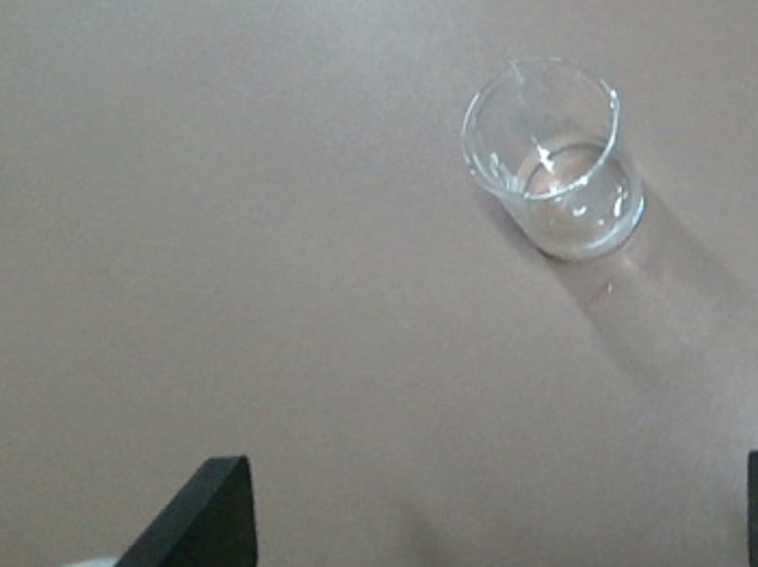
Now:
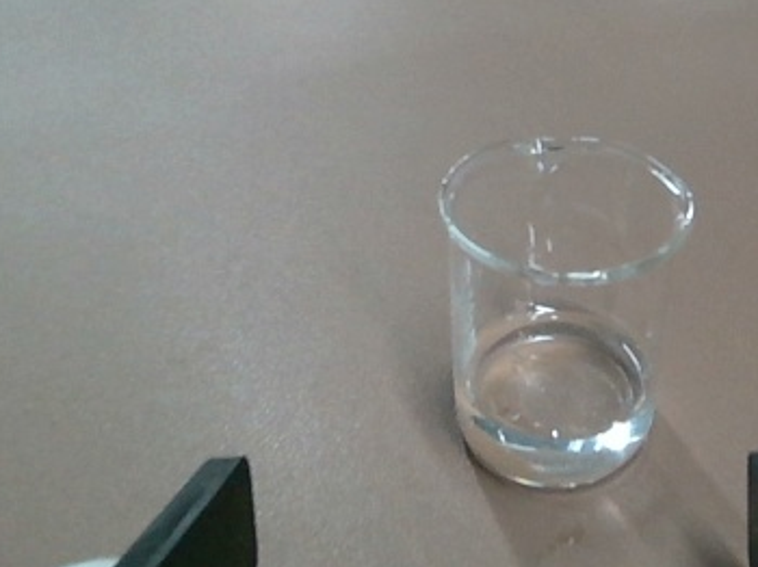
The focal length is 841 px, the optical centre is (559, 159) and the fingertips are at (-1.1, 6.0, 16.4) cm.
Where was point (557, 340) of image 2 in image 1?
[572, 162]
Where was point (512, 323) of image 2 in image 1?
[538, 163]
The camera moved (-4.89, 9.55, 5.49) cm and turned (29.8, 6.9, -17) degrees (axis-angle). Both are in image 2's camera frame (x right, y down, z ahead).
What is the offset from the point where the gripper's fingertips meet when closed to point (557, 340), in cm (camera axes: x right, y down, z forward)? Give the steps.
Match in image 1: (572, 162)
Lens distortion: small
With the camera's turn undone = (572, 162) rotated by (-29.8, -6.9, 17) degrees = (389, 627)
Parallax in y = 627 − 340 = 287 px
Pixels from centre = 627 − 159 = 468 px
Depth = (focal length × move down − pixels from centre × move ahead) ÷ parallax = (841 × 9.55 − 468 × 5.49) ÷ 287 = (8031.55 − 2569.32) ÷ 287 = 5462.23 ÷ 287 = 19.0 cm
Right of the camera = (x − centre x) × depth ÷ focal length = (557 − 559) × 19.0 ÷ 841 = 0.0 cm
Down from the camera = (y − centre y) × depth ÷ focal length = (340 − 159) × 19.0 ÷ 841 = 4.1 cm
From the fingertips = (right, down, depth) − fingertips = (0.0, 4.1, 19.0) − (-1.1, 6.0, 16.4) = (1.1, -1.9, 2.6) cm
Between the fingers? no
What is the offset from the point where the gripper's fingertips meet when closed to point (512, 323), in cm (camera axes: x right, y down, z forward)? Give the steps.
Match in image 1: (538, 163)
Lens distortion: small
With the camera's turn undone = (538, 163) rotated by (-29.8, -6.9, 17) degrees = (351, 617)
Parallax in y = 617 − 323 = 294 px
Pixels from centre = 617 − 159 = 458 px
Depth = (focal length × move down − pixels from centre × move ahead) ÷ parallax = (841 × 9.55 − 458 × 5.49) ÷ 294 = (8031.55 − 2514.42) ÷ 294 = 5517.13 ÷ 294 = 18.8 cm
Right of the camera = (x − centre x) × depth ÷ focal length = (512 − 559) × 18.8 ÷ 841 = -1.1 cm
Down from the camera = (y − centre y) × depth ÷ focal length = (323 − 159) × 18.8 ÷ 841 = 3.7 cm
From the fingertips = (right, down, depth) − fingertips = (-1.1, 3.7, 18.8) − (-1.1, 6.0, 16.4) = (0.0, -2.3, 2.4) cm
Between the fingers? no
